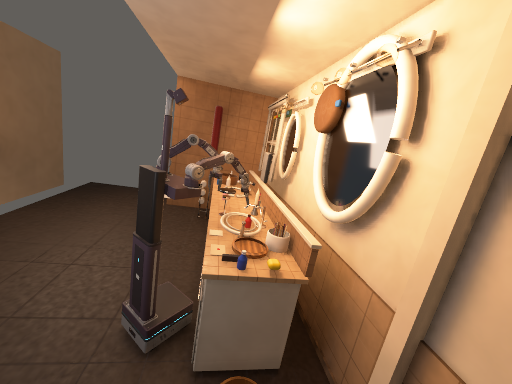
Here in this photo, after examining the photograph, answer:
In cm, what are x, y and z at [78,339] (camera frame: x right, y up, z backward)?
(-137.8, -114.5, -167.9)

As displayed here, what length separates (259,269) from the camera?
151.4 centimetres

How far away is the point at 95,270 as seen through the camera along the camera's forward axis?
8.017 ft

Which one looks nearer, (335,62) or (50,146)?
(335,62)

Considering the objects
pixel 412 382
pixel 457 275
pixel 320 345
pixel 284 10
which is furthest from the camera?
pixel 320 345

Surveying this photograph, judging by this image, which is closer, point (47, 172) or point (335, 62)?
point (335, 62)

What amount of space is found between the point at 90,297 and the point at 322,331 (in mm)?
2198

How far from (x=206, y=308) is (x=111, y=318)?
108.5 cm

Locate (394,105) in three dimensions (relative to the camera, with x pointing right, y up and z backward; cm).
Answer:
(88.2, 55.1, -137.8)

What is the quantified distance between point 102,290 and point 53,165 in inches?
154.39

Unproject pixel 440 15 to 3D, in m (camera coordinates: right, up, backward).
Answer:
(1.053, 1.008, -1.235)

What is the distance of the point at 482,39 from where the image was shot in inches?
39.81

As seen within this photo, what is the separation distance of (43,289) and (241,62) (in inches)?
132.08

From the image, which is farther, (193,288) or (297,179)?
(297,179)

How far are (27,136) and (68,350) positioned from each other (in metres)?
4.11

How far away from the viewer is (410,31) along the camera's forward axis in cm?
142.9

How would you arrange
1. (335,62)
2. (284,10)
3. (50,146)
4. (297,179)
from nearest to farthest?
(284,10)
(335,62)
(297,179)
(50,146)

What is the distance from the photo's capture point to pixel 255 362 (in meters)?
1.65

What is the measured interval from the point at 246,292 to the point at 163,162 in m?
1.07

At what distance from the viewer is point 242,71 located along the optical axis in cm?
329.2

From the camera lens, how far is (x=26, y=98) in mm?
3725

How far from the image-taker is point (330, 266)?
6.347 ft

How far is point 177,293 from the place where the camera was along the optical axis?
199.7cm
